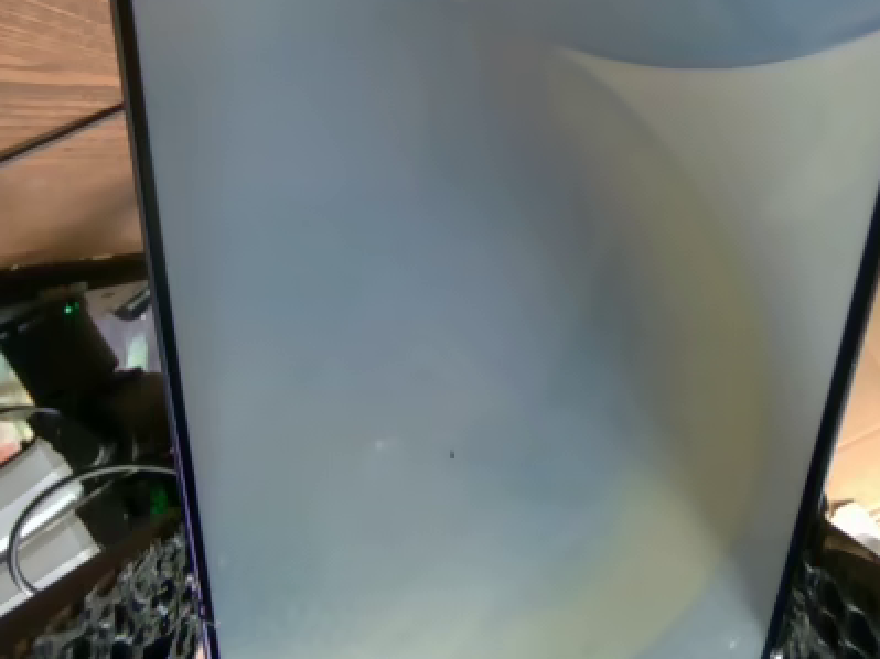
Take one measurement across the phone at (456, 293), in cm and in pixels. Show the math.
Actual size: about 7.6 cm
Endpoints: (153, 293), (872, 293)
Size in pixels = 872 - 153 = 719 px
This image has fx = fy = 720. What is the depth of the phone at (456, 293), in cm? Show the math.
Depth = focal length * actual size / size in pixels = 720 * 7.6 / 719 = 7.6 cm
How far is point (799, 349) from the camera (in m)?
0.077
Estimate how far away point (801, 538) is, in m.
0.085
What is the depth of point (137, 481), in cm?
48.9
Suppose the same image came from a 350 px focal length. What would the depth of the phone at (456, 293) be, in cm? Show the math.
Depth = focal length * actual size / size in pixels = 350 * 7.6 / 719 = 3.7 cm
